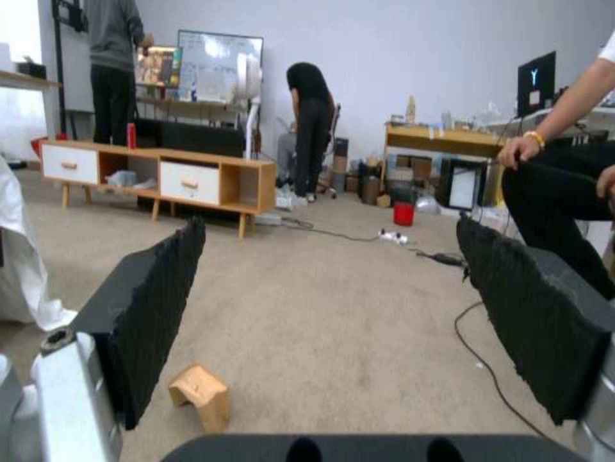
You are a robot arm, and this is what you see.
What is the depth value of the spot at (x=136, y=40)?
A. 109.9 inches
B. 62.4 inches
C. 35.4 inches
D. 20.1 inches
A.
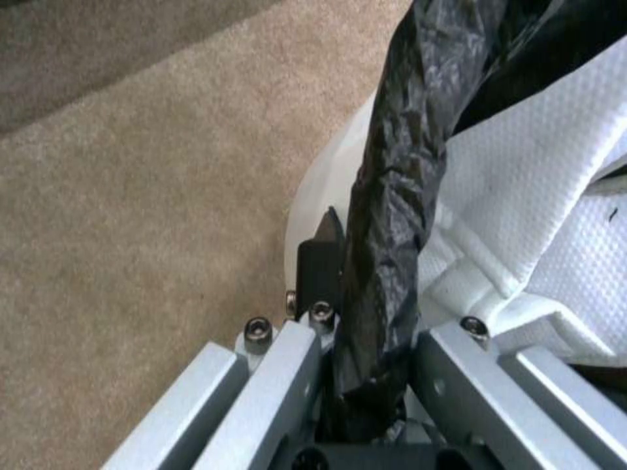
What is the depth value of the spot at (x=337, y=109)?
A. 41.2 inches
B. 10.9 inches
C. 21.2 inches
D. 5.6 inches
C.
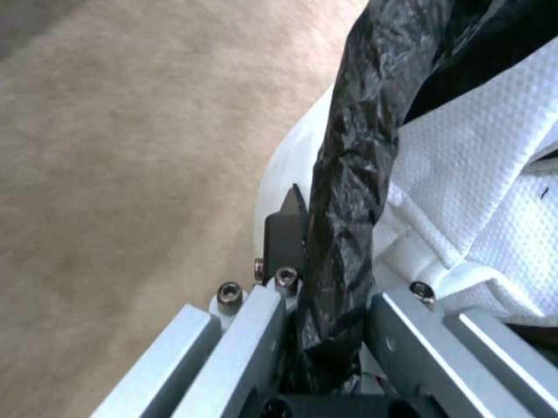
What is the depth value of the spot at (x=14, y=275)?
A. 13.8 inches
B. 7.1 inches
A.
